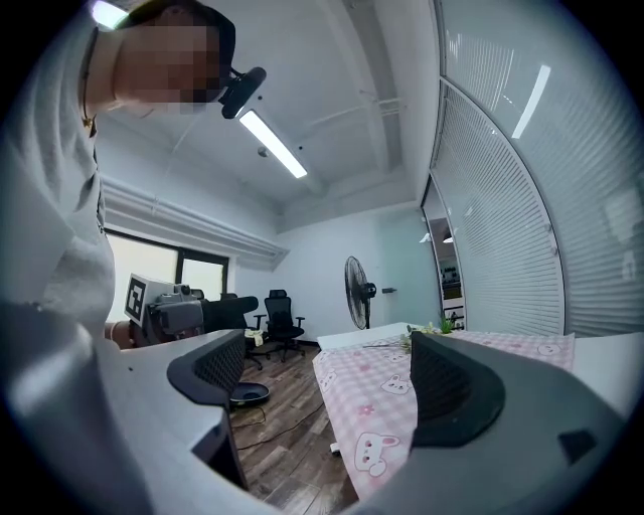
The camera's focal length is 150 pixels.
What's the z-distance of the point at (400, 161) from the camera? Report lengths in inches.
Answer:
approximately 105.7 in
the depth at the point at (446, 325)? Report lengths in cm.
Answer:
approximately 48.4 cm
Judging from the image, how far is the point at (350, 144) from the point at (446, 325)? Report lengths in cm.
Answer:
approximately 294.1 cm
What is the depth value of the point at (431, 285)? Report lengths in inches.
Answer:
approximately 82.2 in
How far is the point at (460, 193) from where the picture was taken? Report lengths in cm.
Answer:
approximately 103.5 cm
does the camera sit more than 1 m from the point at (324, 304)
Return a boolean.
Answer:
true
